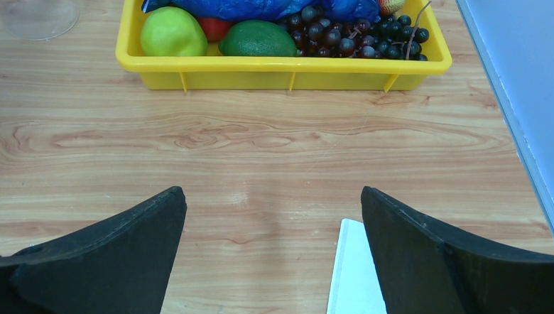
The vector from the surface at (x=231, y=94) to the surface at (x=386, y=33) has a length of 21.7cm.
The vector from the surface at (x=77, y=102) to the surface at (x=408, y=254) has a length of 37.7cm.
The vector from the surface at (x=479, y=278) to the surface at (x=541, y=204) has a length of 42.0cm.
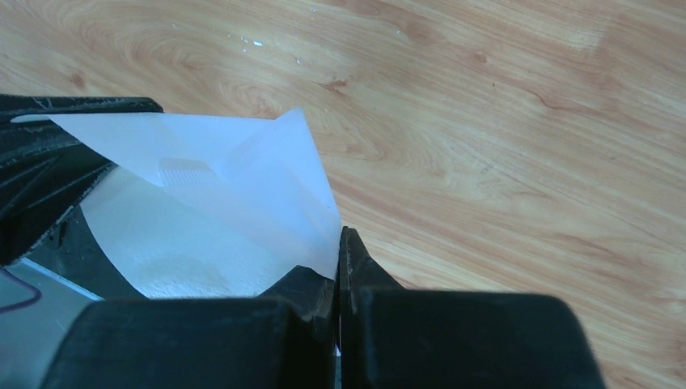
The vector from the surface at (x=72, y=107) to the surface at (x=548, y=45) has a length of 27.7cm.
The vector from the surface at (x=533, y=76) to the surface at (x=417, y=55) has a length of 8.4cm.
The vector from the surface at (x=526, y=42) to the surface at (x=256, y=173) has a length of 21.7cm.
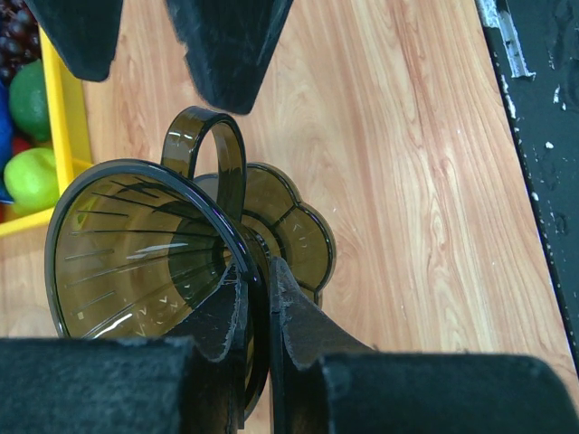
The vector from the surface at (x=578, y=163) to the surface at (x=220, y=344) has a length of 36.3cm.
The vector from the surface at (x=28, y=239) to the surface at (x=270, y=292) has a length of 47.8cm.
The vector from the surface at (x=198, y=219) to the surface at (x=376, y=166) has a length of 24.0cm.
